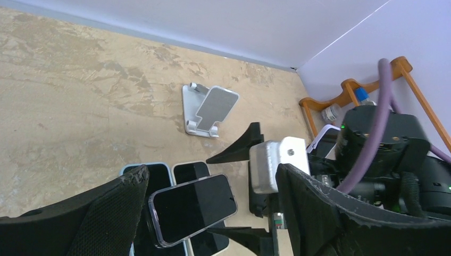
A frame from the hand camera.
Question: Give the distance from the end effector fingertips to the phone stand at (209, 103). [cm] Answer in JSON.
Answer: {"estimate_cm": 26.4}

